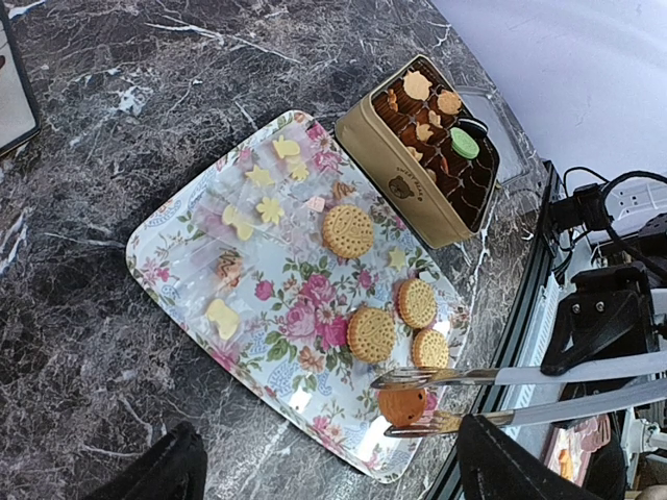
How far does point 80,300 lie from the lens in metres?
0.192

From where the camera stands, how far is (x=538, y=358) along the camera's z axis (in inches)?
18.93

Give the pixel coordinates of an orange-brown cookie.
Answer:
[404, 404]

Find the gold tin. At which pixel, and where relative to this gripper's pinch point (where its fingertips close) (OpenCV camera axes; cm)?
(417,176), offset (8.6, -12.6, 23.7)

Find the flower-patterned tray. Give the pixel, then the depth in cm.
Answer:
[189, 250], 23.7 cm

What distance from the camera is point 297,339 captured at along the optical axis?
268 mm

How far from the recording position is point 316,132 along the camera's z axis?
0.321 m

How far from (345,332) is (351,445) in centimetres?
9.8

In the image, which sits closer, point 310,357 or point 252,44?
point 310,357

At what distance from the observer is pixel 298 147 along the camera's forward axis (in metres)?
0.307

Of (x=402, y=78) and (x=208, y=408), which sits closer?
(x=208, y=408)

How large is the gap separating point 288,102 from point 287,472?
32.7 centimetres

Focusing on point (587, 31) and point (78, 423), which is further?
point (587, 31)

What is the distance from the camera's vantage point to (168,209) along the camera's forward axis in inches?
8.91

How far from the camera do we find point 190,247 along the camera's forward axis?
0.781ft

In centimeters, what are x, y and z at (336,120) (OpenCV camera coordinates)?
(1.2, -13.7, 35.7)

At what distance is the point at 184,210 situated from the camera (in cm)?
24.3

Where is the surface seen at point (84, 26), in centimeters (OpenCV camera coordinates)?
(-21.2, -19.9, 22.3)

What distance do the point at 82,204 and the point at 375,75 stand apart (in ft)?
1.217

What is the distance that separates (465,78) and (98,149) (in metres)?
0.620
